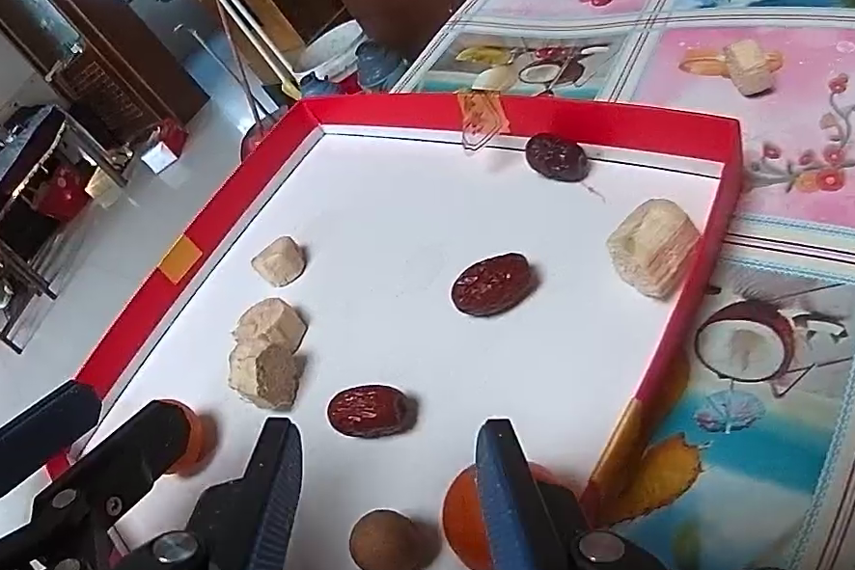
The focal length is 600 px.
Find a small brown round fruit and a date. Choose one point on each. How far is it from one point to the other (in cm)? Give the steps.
Small brown round fruit: at (386, 544), depth ≈ 16.0 cm
Date: at (365, 409), depth ≈ 19.6 cm
Gap across the image ≈ 3.4 cm
Depth gap = 19.6 − 16.0 = 3.6 cm
Straight-line distance = √(gap across the image² + depth gap²) = √(3.4² + 3.6²) = 5.0 cm
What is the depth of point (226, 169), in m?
2.584
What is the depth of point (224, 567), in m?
0.073
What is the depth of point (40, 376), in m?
2.403
